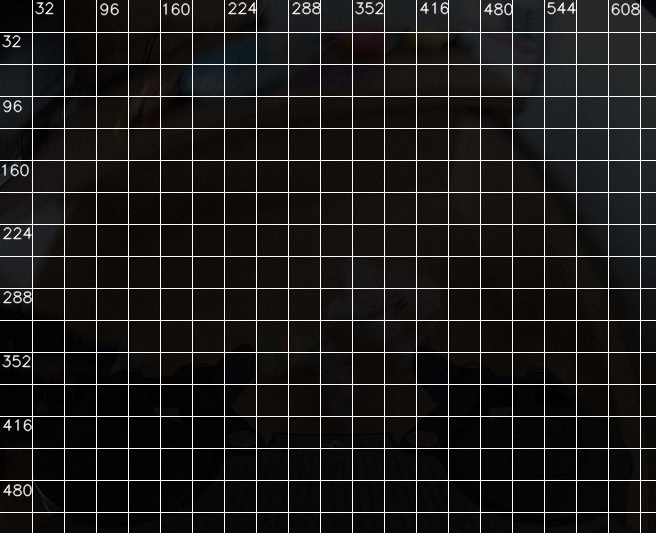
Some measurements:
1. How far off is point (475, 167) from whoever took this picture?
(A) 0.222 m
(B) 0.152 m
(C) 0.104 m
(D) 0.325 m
A
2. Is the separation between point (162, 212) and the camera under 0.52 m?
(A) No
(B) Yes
B
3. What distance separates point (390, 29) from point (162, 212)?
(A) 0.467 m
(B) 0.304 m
B
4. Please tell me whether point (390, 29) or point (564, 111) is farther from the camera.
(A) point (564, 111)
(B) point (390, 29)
B
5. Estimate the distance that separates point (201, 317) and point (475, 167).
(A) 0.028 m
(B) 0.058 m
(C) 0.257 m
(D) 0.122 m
C
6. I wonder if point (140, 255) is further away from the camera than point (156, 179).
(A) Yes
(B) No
A
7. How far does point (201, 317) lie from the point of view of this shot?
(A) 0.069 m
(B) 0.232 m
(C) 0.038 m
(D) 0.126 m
B
